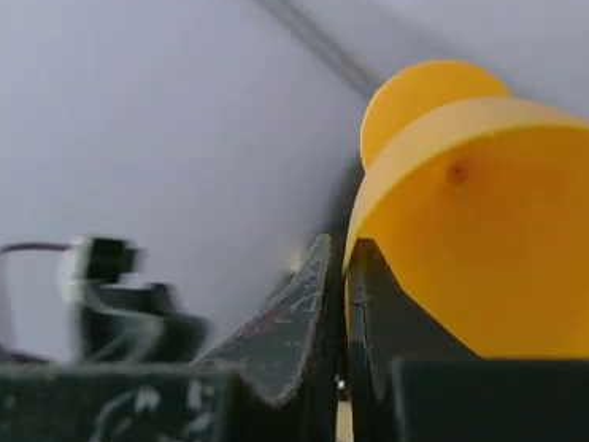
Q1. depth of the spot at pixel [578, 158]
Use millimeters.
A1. 161 millimeters

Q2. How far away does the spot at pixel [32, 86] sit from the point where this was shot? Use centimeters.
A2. 81.4 centimeters

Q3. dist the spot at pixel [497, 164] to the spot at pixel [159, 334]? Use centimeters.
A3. 32.9 centimeters

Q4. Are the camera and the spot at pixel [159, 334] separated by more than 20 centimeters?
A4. yes

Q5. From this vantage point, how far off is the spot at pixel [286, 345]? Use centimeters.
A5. 8.5 centimeters

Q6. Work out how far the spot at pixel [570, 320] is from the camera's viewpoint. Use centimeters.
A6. 16.7 centimeters

